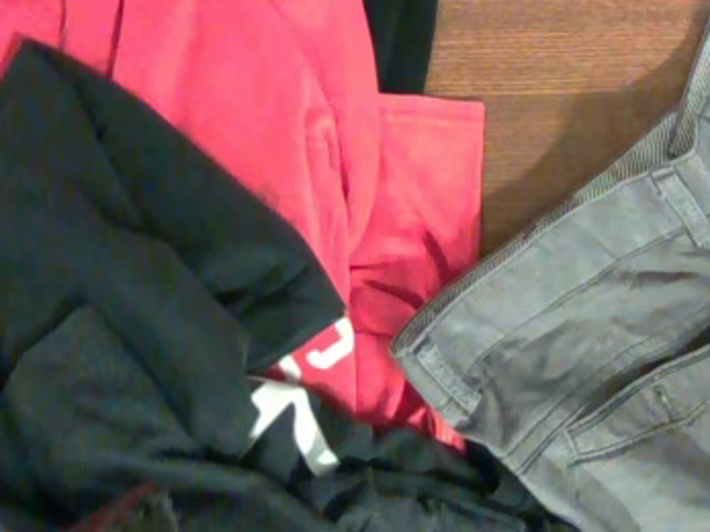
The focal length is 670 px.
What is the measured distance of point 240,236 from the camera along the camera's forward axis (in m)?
0.32

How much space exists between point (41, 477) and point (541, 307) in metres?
0.23

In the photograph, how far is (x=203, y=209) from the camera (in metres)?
0.33

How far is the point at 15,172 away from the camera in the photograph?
33.4cm

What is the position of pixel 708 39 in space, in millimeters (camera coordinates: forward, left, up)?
(340, -193, 124)

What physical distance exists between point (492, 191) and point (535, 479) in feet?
0.49

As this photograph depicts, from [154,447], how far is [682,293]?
0.27 m

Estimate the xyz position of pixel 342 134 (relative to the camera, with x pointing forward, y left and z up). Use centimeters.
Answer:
(34.2, 0.5, 6.7)

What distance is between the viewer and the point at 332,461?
0.32 meters

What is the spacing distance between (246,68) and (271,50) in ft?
0.05

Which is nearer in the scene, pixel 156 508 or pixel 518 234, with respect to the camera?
pixel 156 508

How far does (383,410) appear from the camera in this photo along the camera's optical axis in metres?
0.34

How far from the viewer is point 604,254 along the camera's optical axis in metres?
0.33

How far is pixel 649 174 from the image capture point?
0.32m

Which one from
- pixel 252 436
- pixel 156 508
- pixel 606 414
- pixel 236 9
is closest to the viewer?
pixel 156 508

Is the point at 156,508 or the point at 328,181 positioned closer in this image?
the point at 156,508

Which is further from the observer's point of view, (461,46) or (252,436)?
(461,46)

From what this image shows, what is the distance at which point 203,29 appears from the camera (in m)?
0.35

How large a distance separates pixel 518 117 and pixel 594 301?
107mm

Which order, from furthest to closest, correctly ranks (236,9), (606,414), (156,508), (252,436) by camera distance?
(236,9) → (606,414) → (252,436) → (156,508)

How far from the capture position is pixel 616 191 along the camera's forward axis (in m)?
0.32

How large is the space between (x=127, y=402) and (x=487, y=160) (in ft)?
0.69

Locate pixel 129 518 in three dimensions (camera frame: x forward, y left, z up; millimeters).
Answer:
(87, 28, -32)
